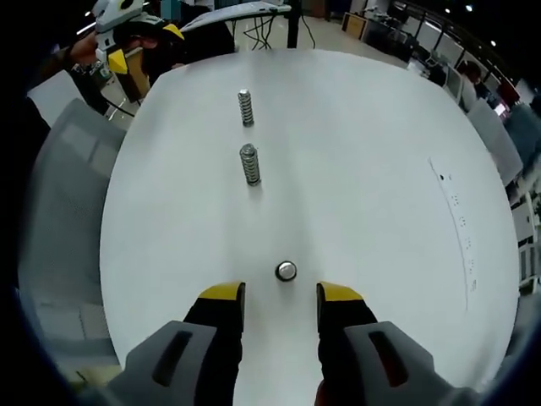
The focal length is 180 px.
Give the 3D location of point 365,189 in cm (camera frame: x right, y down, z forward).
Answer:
(11.1, -2.3, 20.6)

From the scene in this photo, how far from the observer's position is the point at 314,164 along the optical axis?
216 millimetres

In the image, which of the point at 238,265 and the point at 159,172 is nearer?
the point at 238,265

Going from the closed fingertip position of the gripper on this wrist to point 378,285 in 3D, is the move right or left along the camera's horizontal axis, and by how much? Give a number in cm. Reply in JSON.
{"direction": "right", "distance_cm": 10.8}

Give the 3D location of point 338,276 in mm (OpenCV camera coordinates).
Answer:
(63, 72, 168)

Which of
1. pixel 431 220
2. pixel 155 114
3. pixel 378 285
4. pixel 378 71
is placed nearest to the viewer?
pixel 378 285

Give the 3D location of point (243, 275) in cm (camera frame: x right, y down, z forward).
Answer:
(-3.4, 6.8, 16.8)

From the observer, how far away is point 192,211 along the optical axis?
191 mm

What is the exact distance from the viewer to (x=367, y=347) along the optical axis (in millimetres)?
43

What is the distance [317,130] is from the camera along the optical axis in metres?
0.238

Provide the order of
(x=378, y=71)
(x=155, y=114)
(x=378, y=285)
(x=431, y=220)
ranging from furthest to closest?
(x=378, y=71), (x=155, y=114), (x=431, y=220), (x=378, y=285)

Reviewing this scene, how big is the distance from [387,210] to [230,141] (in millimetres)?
226

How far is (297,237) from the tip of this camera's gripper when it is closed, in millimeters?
67

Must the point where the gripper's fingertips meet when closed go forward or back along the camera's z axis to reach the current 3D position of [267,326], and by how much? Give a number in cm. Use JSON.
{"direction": "forward", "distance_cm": 2.3}

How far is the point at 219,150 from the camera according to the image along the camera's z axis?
0.728 ft

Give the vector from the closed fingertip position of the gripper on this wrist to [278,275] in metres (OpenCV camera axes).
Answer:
(-0.003, 0.006, 0.043)

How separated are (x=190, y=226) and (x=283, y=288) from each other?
0.121 meters

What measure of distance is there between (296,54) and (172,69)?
1.223 ft

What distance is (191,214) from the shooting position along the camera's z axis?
0.189m

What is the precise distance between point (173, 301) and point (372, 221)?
0.804 ft

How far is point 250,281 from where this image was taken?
0.166 metres

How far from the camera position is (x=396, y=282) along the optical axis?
16.3cm

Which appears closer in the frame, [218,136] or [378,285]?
[378,285]

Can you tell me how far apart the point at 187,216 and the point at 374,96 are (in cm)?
41.4

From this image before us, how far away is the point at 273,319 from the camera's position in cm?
15.2

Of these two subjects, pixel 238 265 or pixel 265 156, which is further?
pixel 265 156

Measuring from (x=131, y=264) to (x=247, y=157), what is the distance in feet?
0.648
